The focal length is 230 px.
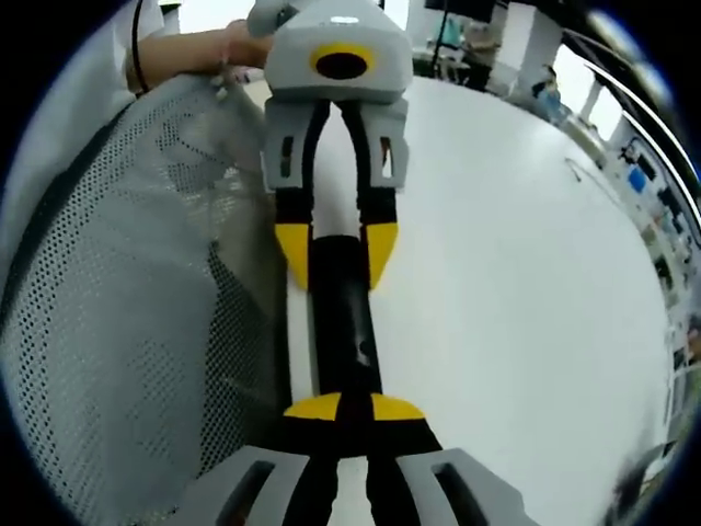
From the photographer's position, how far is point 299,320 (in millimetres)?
159

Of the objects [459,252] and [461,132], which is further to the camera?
[461,132]

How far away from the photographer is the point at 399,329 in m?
0.16

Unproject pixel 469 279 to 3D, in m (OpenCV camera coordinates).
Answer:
(0.100, -0.002, 0.179)

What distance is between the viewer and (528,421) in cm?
12.5

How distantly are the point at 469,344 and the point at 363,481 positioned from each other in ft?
0.41

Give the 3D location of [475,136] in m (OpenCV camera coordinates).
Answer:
(0.219, -0.258, 0.307)

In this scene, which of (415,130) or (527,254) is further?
(415,130)

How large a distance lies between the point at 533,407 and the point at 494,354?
69 millimetres

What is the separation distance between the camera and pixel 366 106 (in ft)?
0.36

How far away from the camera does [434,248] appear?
19.1cm

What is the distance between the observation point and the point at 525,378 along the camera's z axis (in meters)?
0.14

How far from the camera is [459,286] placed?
17.6 cm

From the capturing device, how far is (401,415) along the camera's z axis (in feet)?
0.26

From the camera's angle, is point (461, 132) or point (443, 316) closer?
point (443, 316)

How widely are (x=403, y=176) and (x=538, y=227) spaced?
0.22 m

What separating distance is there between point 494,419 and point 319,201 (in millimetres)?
240

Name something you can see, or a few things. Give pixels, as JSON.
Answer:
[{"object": "mesh", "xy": [121, 285]}]
